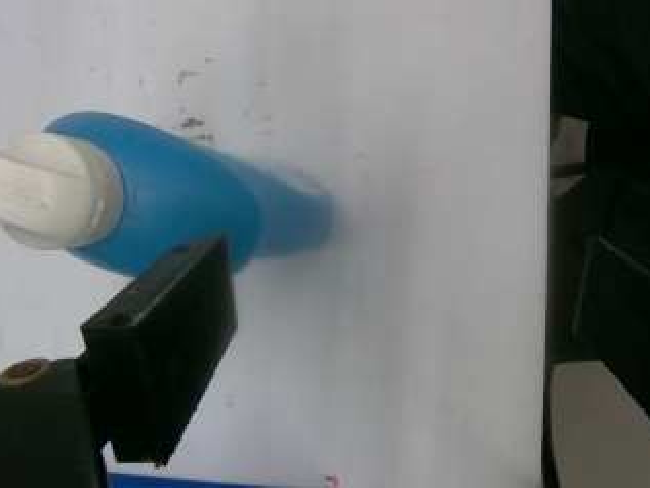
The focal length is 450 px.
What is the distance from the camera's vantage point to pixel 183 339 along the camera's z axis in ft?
0.267

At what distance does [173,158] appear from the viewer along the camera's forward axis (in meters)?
0.148

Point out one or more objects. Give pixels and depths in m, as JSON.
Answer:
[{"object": "bottle", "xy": [181, 204], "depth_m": 0.145}, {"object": "white cap", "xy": [23, 191], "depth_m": 0.122}]

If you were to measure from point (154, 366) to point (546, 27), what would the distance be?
0.297 m

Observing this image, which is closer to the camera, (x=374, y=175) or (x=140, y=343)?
(x=140, y=343)

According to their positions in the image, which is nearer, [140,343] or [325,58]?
[140,343]

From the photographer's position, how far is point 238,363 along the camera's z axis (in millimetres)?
330

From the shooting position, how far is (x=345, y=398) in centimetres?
31.5

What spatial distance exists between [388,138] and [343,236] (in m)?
0.072

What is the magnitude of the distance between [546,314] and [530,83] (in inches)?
5.92

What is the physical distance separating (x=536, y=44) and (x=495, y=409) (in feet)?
0.786

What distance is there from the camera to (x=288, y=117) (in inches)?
12.01

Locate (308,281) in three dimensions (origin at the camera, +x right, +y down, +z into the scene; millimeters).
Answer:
(-11, 26, 313)

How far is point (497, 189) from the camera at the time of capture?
281 mm

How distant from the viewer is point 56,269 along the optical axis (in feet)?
1.158

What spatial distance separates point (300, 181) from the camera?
12.08 inches

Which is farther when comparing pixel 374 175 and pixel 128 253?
pixel 374 175

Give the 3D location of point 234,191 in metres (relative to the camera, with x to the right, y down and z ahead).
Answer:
(-0.031, -0.018, 0.158)
